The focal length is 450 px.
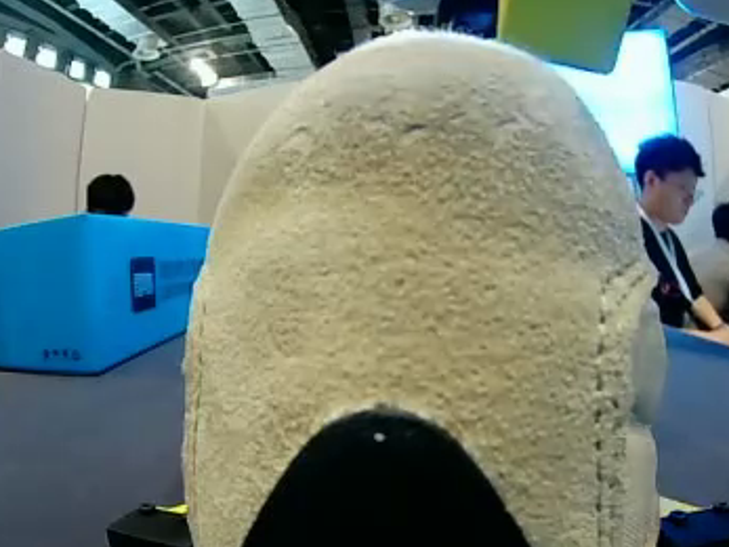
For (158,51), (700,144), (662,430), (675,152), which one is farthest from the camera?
(158,51)

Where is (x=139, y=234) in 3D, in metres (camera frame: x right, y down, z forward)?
(-0.243, -0.046, 0.434)

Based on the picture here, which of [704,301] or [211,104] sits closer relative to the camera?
[704,301]

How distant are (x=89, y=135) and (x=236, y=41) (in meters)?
3.19

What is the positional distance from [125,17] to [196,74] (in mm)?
1308

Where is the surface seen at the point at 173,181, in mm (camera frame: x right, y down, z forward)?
(-1228, -592, 2614)

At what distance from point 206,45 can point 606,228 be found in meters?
5.75

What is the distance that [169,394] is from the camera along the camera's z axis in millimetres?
301

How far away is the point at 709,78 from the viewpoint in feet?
9.37

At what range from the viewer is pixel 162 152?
2547mm

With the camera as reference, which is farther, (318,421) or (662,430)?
(662,430)

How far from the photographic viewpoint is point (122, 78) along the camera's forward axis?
462.7cm

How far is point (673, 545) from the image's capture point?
0.05m

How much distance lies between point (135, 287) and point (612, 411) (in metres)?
0.47

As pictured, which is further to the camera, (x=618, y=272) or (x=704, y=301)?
(x=704, y=301)

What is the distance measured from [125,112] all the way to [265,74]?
328.8 centimetres

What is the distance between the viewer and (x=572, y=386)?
0.154 ft

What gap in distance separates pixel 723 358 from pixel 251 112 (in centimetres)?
285.5

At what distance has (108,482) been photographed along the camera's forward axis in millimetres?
166

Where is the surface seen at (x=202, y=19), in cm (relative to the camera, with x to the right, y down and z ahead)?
(-193.0, -286.5, 422.2)

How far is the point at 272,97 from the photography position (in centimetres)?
268.5

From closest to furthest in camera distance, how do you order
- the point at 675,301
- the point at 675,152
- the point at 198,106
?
the point at 675,152
the point at 675,301
the point at 198,106

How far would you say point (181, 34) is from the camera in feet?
14.60
